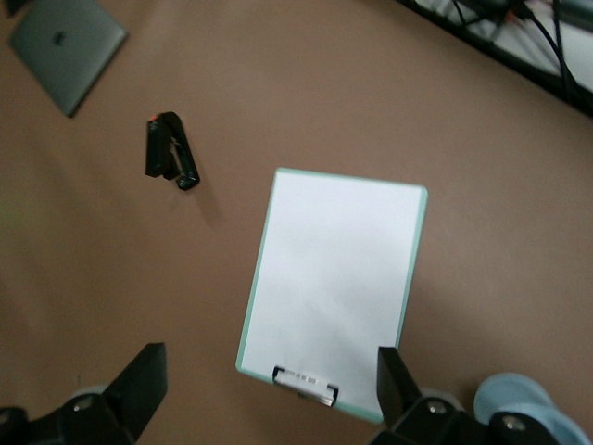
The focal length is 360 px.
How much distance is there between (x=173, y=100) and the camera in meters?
0.639

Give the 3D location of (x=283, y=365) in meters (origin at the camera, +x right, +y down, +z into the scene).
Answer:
(-0.021, 0.201, 0.507)

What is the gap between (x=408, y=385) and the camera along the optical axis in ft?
0.383

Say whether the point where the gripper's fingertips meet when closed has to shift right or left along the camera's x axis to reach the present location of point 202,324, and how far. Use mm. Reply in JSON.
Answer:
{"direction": "left", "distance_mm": 141}

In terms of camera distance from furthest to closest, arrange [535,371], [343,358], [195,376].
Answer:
[195,376], [343,358], [535,371]

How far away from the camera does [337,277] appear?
49.5 centimetres

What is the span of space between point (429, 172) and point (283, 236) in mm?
222

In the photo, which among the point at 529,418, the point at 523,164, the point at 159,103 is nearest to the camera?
the point at 529,418

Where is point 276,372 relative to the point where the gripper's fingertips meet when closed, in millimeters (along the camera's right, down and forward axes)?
(-21, 150, 343)

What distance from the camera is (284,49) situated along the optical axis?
569mm

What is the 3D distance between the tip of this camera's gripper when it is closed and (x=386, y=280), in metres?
0.332

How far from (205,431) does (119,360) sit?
0.202 metres

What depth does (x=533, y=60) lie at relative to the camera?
449 mm

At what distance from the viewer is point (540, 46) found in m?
0.447

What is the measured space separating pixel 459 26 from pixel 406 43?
7.0 centimetres

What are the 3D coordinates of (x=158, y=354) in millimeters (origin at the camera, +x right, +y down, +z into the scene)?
(-56, 52, 142)

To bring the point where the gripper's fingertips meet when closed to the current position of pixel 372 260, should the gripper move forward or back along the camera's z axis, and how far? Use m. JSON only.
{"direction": "forward", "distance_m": 0.317}

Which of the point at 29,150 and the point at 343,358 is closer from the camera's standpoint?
the point at 343,358

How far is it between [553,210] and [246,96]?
0.460 metres

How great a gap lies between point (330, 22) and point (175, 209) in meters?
0.390

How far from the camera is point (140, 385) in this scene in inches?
4.89

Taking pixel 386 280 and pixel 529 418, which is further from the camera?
pixel 386 280

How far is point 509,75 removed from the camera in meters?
0.448

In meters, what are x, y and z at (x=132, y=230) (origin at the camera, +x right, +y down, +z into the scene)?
(-0.297, 0.011, 0.639)

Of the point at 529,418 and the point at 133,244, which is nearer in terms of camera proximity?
the point at 529,418

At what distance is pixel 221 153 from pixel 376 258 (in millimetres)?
302

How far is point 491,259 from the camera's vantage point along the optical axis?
16.98 inches
